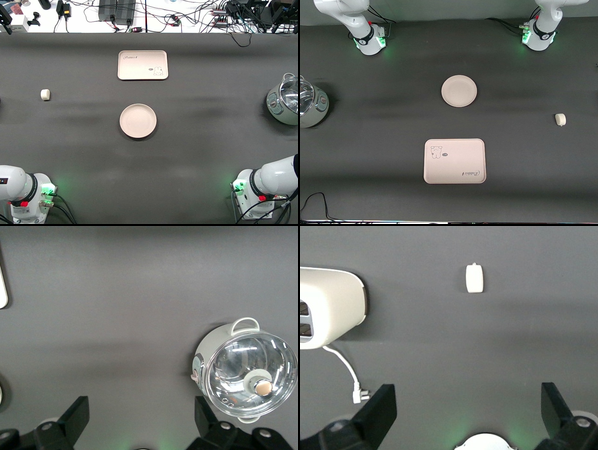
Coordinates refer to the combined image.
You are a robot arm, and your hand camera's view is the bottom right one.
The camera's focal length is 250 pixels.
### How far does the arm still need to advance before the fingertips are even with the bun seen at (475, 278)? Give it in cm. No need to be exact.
41cm

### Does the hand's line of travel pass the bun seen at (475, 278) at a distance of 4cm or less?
no

